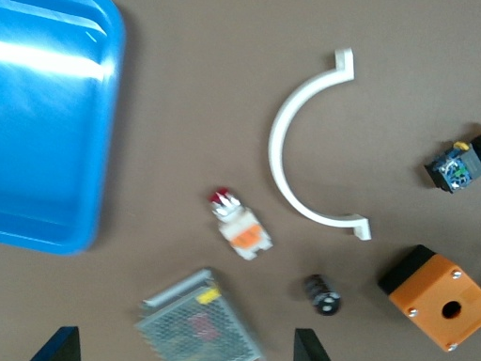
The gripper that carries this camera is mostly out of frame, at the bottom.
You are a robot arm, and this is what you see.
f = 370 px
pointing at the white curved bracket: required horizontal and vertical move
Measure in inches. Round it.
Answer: right by 6 inches and up by 7 inches
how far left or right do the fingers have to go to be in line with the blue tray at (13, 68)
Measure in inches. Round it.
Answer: left by 7 inches
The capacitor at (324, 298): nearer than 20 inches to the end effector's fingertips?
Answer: yep
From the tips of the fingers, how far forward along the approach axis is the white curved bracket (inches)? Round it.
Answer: approximately 8 inches
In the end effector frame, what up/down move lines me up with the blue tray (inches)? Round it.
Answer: up by 7 inches
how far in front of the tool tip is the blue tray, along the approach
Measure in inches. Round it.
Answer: approximately 9 inches
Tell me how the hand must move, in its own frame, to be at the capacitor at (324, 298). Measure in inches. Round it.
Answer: right by 5 inches, down by 2 inches and forward by 9 inches
